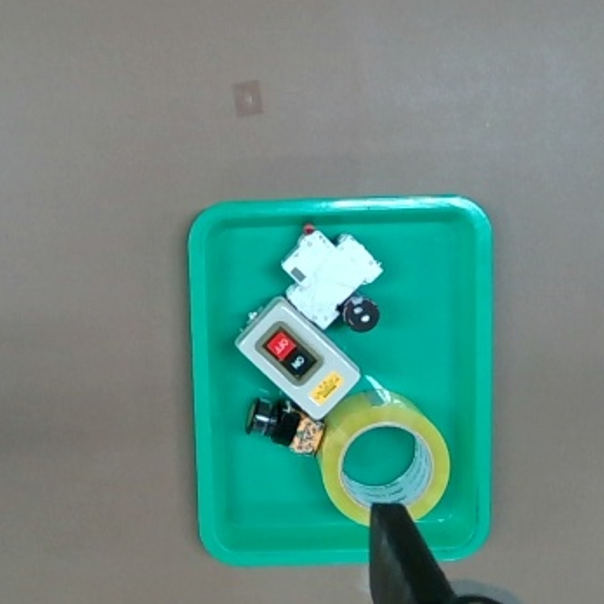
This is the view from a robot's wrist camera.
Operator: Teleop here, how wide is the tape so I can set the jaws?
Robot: It's about 11.7 cm across.
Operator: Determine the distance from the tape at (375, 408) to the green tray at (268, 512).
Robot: The distance is about 15.3 cm.
